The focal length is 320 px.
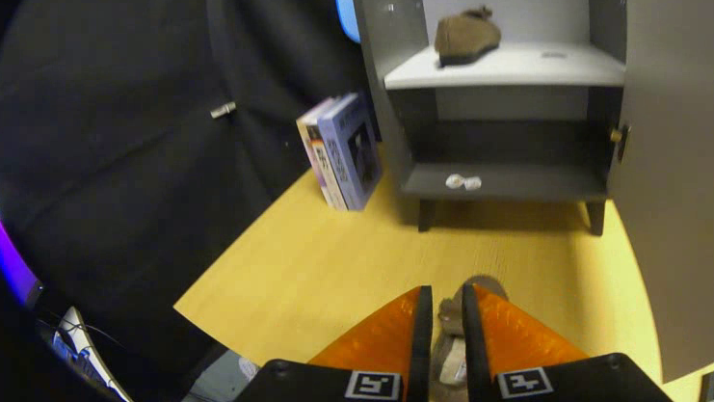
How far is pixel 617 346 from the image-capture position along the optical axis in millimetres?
274

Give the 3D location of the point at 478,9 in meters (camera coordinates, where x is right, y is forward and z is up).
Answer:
(0.215, 0.476, 0.431)

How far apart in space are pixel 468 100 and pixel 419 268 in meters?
0.44

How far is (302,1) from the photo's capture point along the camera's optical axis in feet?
2.33

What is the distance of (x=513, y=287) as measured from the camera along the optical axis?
42.0cm

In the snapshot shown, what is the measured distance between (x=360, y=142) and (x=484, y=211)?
31.1cm

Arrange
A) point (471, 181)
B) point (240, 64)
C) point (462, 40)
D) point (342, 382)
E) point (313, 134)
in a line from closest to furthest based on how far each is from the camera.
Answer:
1. point (342, 382)
2. point (462, 40)
3. point (471, 181)
4. point (313, 134)
5. point (240, 64)

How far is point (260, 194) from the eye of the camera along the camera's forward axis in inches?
45.60

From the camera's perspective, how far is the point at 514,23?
1.527ft

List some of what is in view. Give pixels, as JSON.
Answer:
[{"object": "shoe cabinet", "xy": [494, 24]}]

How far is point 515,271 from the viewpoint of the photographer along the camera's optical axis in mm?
441

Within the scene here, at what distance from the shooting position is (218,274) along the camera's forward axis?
0.62 m

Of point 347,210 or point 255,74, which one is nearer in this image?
point 347,210

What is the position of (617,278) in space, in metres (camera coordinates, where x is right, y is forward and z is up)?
(0.381, 0.352, -0.157)

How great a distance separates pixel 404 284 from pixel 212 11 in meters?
1.03

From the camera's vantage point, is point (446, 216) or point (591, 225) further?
point (446, 216)

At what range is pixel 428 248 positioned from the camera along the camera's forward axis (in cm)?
53.7

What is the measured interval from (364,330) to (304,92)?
90.1cm
